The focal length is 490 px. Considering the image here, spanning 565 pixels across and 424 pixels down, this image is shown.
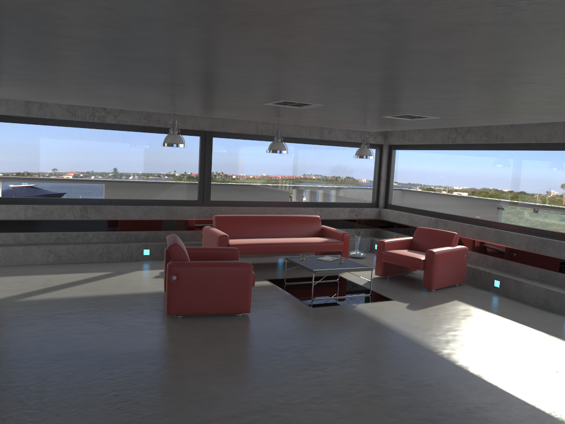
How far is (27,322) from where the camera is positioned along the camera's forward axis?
5.48m

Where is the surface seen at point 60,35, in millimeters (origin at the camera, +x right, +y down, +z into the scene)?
(-1361, -1080, 2998)

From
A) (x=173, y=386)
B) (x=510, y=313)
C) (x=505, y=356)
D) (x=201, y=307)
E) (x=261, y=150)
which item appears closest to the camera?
(x=173, y=386)

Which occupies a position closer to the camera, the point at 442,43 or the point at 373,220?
the point at 442,43

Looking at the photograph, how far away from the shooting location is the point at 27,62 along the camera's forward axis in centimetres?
402

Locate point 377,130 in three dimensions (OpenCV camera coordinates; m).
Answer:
(1.86, -1.59, 9.55)

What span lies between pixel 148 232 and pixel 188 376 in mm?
5324

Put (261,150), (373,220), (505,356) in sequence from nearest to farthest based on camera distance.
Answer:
(505,356) → (261,150) → (373,220)

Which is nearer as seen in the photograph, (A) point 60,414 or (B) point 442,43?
(B) point 442,43

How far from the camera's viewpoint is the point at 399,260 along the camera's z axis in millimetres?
8114

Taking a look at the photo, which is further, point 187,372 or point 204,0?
point 187,372

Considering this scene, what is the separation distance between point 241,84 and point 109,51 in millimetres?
1434

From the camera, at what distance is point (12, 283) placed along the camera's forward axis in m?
7.02

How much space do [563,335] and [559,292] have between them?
1.18 meters

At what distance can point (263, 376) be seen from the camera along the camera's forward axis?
444cm

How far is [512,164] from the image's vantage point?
27.6 feet

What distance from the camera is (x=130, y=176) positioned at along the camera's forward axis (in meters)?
9.18

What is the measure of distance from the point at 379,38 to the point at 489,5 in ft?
2.36

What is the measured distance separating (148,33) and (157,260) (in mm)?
6698

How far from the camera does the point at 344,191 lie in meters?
11.2

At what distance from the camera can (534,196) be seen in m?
8.02

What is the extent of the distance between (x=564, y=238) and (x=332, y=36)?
643 centimetres

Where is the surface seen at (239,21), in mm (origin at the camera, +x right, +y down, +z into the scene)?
(-220, -965, 2484)
